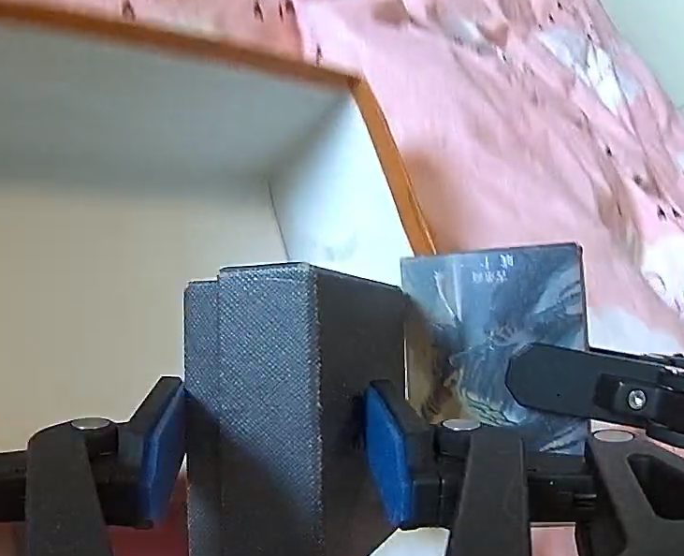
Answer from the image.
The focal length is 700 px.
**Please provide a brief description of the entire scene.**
A black gripper with blue pads is positioned around a dark, textured rectangular object, beside an open container with a pale interior and an orange-brown rim. A glossy, dark blue item bearing a printed picture stands to the right, next to another black gripper part. Pink patterned fabric covers the surface in the background.

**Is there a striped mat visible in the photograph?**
No, there is no striped mat visible in the photograph.

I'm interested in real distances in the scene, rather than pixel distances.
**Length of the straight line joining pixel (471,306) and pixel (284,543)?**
My estimate is 9.8 centimeters.

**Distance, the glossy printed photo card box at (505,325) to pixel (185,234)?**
26.9 centimeters or so.

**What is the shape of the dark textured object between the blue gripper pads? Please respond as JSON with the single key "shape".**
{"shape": "rectangular box"}

